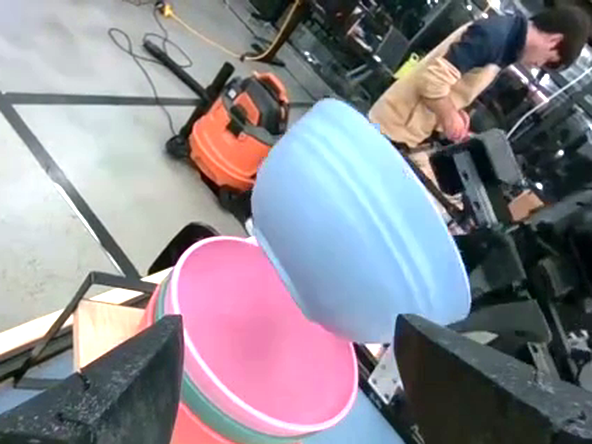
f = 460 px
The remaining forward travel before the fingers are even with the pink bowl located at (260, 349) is 7 inches.
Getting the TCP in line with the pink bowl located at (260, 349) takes 0 inches left and 5 inches down.
